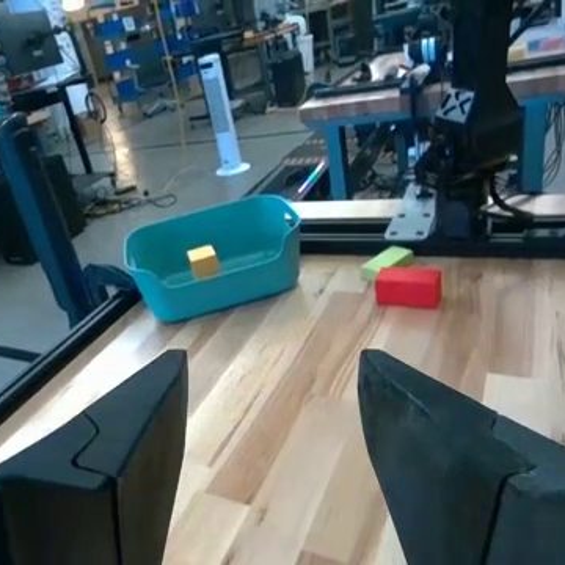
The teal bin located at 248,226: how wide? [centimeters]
18.7

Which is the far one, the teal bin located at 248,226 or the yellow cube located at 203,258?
teal bin

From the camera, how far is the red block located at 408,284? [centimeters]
50.7

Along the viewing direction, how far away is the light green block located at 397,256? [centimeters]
58.2

